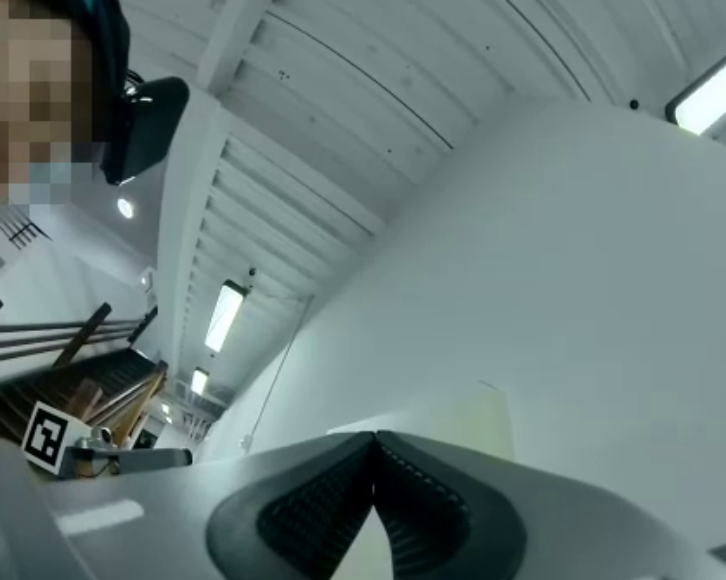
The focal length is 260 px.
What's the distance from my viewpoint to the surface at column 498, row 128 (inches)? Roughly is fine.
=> About 35 inches
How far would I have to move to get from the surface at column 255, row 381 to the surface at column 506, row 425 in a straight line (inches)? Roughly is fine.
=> About 102 inches
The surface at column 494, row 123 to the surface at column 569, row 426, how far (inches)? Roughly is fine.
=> About 48 inches
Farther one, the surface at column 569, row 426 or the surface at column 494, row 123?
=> The surface at column 494, row 123
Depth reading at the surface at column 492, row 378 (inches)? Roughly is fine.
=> About 13 inches
